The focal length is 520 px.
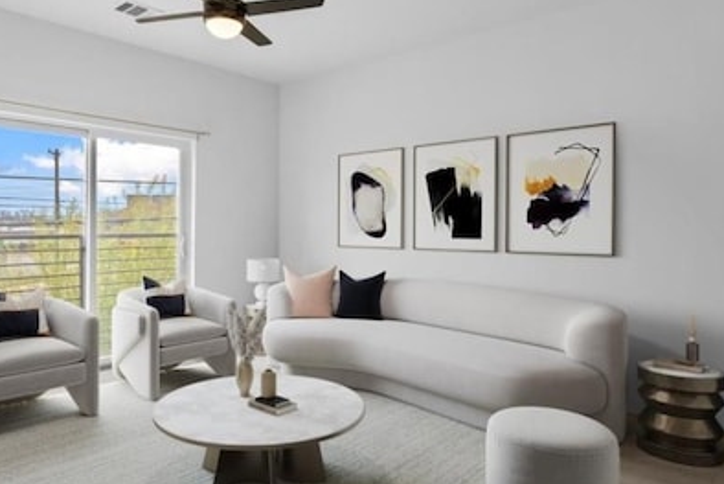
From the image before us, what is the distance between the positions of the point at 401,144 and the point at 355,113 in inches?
25.1

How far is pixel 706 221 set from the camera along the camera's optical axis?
3.45 metres

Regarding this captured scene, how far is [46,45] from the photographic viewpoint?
3.80 meters

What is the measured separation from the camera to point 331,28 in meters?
4.12

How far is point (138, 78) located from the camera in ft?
14.4

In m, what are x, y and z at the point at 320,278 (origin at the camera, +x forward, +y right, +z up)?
(4.59, -0.39, -0.32)

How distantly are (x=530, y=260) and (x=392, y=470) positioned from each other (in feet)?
6.75

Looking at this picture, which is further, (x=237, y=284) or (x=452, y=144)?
(x=237, y=284)

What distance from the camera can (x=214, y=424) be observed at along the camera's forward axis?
2328mm

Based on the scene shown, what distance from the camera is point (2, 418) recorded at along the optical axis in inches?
126

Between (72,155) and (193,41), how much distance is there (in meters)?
1.40

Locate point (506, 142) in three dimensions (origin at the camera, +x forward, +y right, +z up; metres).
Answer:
(4.21, 1.11, 0.79)

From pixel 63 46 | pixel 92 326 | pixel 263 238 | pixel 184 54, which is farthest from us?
pixel 263 238

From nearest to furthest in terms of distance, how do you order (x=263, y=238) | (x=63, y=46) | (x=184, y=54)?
1. (x=63, y=46)
2. (x=184, y=54)
3. (x=263, y=238)

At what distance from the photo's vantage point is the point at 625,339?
10.7 feet

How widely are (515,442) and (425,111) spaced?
122 inches

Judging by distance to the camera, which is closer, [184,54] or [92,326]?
[92,326]

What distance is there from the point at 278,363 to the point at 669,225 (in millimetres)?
2948

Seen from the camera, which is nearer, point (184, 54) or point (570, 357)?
point (570, 357)

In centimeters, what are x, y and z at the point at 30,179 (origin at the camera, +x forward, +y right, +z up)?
(389, -264, 50)

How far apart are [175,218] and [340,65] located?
2219 mm

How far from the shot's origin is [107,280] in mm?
4359

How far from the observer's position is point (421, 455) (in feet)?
9.70
